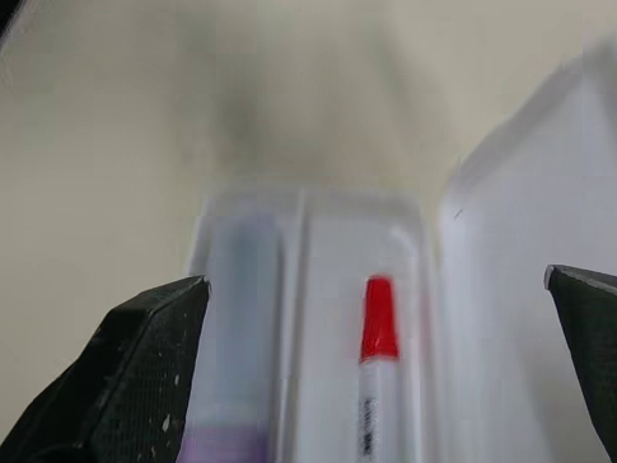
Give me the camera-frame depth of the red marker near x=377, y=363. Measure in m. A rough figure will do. The camera is 0.17m from the red marker near x=377, y=363.
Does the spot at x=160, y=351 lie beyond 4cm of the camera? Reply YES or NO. YES
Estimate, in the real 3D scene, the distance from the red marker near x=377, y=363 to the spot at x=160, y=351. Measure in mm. Estimated: 110mm.
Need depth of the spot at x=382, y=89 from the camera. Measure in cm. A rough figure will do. Close to 25cm.
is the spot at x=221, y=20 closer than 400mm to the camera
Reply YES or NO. YES
